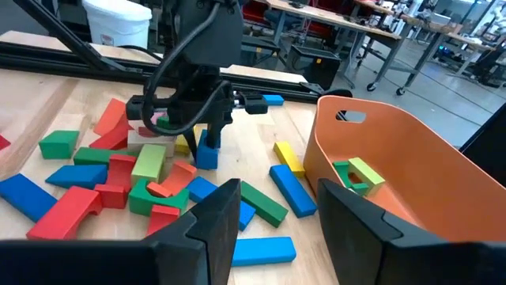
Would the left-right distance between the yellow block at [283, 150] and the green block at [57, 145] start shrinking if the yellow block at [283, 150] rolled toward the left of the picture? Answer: yes
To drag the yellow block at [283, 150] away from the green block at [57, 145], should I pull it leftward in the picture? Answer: no
